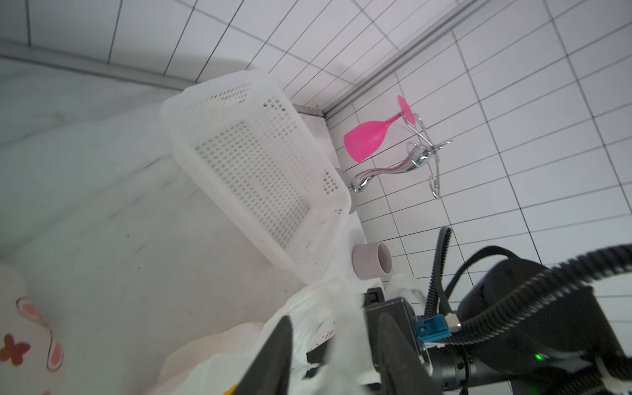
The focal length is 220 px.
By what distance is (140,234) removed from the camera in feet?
1.007

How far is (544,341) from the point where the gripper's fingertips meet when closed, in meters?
0.135

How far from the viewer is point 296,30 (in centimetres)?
43.9

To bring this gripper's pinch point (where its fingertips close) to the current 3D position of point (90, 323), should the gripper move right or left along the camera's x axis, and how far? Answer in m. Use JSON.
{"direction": "left", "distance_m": 0.270}

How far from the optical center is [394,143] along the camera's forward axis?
0.693 metres

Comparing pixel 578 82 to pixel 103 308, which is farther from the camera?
pixel 578 82

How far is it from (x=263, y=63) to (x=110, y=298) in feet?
1.514

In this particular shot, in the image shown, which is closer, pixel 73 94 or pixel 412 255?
pixel 73 94

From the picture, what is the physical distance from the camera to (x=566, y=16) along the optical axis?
0.462 meters

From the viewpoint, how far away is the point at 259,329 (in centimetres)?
34.6

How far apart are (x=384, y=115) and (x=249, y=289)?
60.3 centimetres

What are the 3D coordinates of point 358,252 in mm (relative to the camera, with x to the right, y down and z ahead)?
(94, 152, 659)

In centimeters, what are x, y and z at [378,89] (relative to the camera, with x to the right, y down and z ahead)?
(16.2, -32.5, 70.5)

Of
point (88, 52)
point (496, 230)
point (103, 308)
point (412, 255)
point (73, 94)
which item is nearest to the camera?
point (103, 308)

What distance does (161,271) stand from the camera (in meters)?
0.314

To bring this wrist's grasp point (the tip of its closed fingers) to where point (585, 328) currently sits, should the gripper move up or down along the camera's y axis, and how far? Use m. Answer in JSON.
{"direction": "down", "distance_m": 0.023}

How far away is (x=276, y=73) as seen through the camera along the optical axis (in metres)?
0.526

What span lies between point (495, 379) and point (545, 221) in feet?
1.728

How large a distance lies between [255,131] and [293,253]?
0.274 m

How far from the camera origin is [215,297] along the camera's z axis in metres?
0.357

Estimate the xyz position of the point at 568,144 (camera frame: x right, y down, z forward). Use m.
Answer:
(0.533, -0.112, 0.488)

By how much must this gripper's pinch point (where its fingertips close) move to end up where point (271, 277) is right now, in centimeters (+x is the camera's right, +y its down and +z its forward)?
(-11.1, 9.7, 34.7)

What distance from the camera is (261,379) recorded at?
64 millimetres

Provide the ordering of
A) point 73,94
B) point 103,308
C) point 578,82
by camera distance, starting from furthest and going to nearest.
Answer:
point 578,82
point 73,94
point 103,308

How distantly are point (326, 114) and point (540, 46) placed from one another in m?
0.569

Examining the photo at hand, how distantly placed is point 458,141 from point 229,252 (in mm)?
620

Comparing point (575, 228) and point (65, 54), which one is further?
point (575, 228)
